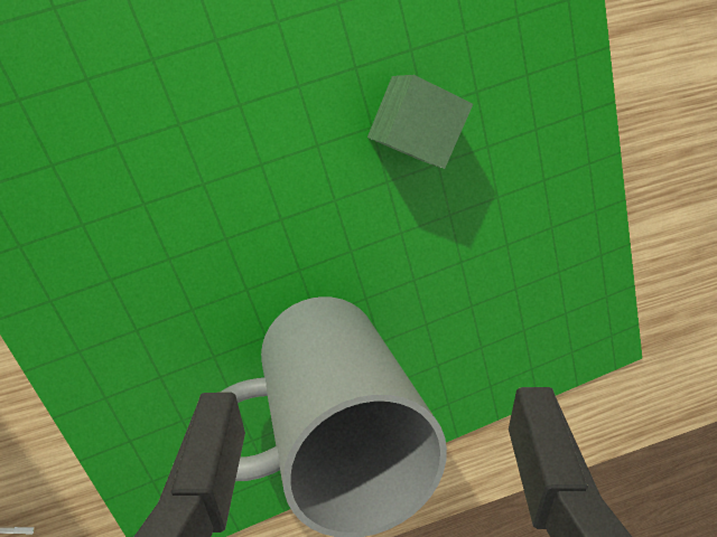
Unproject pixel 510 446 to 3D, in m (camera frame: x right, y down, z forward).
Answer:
(0.109, 0.129, 0.391)

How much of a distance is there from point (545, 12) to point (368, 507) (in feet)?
0.892

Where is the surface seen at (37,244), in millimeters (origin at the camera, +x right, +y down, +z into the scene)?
(-159, -12, 270)

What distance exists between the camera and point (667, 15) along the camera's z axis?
31.7 centimetres

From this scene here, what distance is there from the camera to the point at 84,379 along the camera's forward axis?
297 millimetres

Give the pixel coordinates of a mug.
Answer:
(355, 445)

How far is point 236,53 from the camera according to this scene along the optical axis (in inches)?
10.44

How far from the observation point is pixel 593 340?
1.232 feet

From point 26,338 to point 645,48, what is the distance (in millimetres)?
383

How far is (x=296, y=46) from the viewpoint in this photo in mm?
271

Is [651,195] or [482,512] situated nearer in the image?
[651,195]

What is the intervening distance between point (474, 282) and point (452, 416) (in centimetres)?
9.6

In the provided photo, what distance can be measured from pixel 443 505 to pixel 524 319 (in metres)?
0.150

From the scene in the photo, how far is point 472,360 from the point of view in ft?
1.168

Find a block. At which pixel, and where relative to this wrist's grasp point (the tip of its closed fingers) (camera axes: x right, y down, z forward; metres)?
[420,120], offset (0.026, -0.106, 0.132)

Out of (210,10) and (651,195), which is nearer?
(210,10)

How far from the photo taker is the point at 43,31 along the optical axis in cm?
24.3

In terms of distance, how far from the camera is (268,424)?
0.333m

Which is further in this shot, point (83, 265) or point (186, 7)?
point (83, 265)
